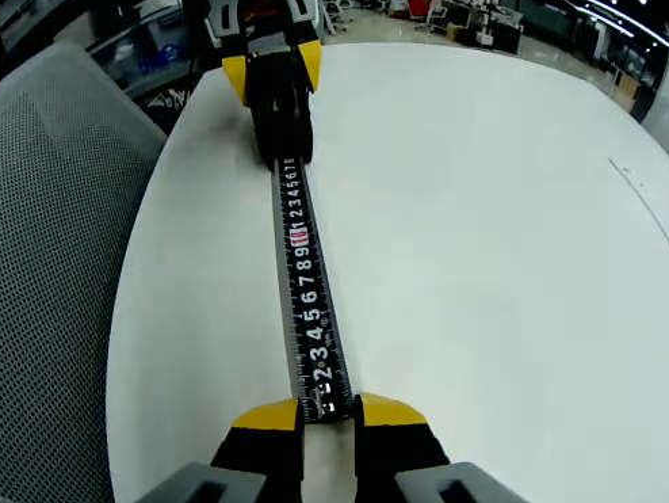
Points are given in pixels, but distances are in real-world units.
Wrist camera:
Measured point to point, the spot at 129,92 and the spot at 443,132 are 113.0 cm apart.
The z-distance from the camera to the spot at 358,34 is 328.1 cm.
The distance from the camera to the spot at 129,92 is 75.5 cm.
Looking through the camera, the spot at 436,385 is about 12.5 cm away.
